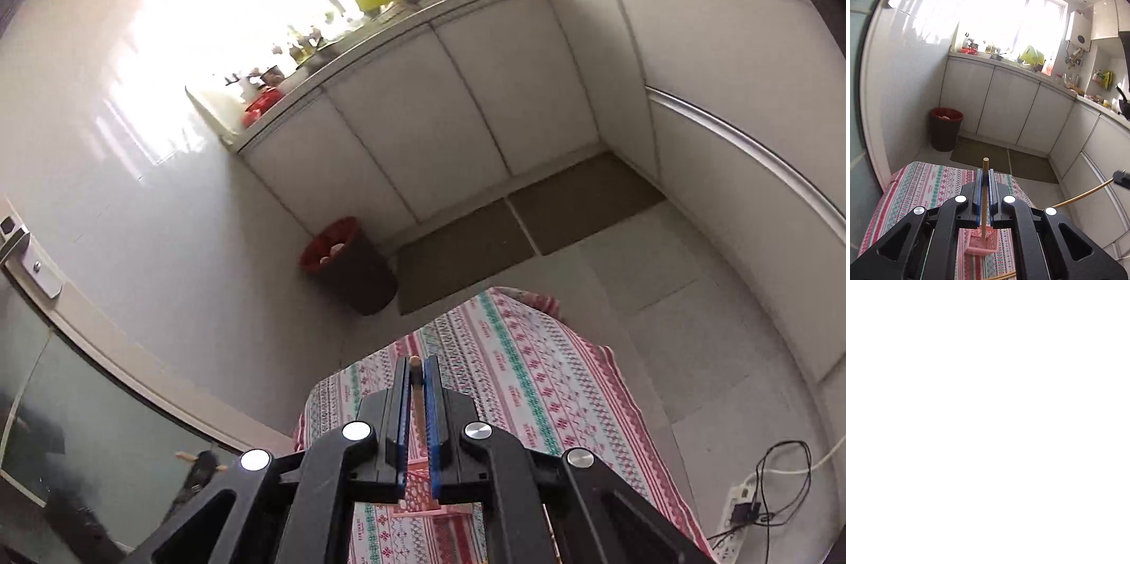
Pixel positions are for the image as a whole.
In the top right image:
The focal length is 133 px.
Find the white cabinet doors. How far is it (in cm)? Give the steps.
Position in the image: (1007, 107)
Endpoints: (985, 100), (1028, 113)
Size in pixels = √((1028 - 985)² + (113 - 100)²) = 45 px
True size ≈ 38.9 cm
Distance = focal length × true size / size in pixels = 133 × 38.9 / 45 = 115.0 cm
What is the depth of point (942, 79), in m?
1.00
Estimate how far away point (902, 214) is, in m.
0.32
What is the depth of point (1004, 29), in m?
1.21
